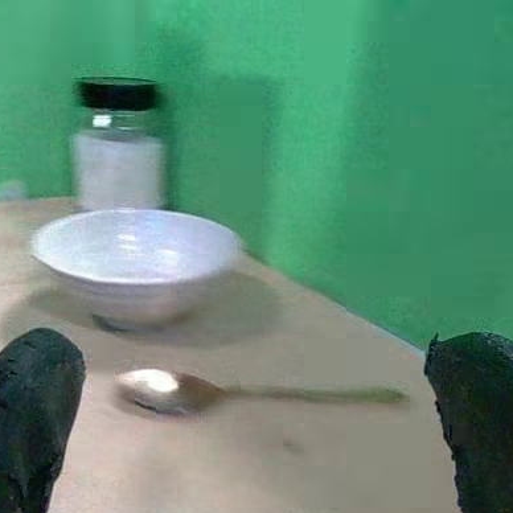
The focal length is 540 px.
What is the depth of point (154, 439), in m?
0.303
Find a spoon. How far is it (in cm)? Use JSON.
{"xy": [161, 390], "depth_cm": 34.4}
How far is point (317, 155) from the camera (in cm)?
46.3
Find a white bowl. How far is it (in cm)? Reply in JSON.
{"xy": [142, 267], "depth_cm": 47.1}
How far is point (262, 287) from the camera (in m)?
0.500
